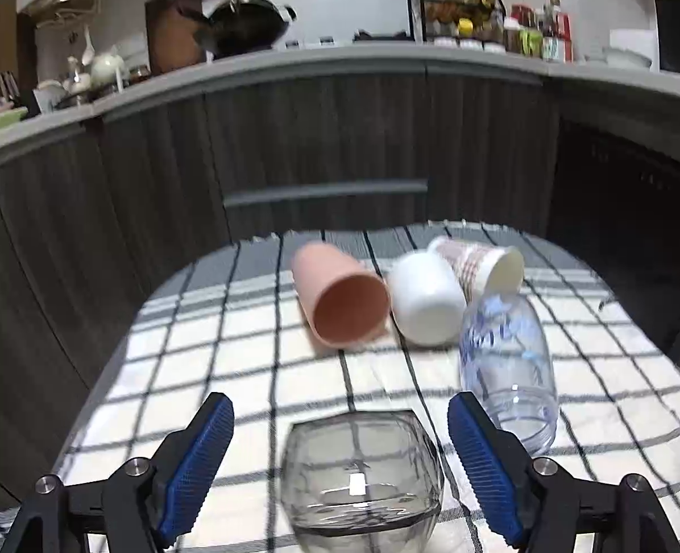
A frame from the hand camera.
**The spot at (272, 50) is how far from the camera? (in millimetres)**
764 mm.

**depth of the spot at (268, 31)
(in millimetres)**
939 mm.

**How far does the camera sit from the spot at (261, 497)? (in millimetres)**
189 mm.

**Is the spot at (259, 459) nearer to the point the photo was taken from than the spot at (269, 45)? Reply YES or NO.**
YES.

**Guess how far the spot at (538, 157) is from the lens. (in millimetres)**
907 mm.

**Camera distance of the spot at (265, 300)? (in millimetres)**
394 mm.

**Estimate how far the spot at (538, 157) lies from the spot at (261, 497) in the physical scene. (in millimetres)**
1105 mm.

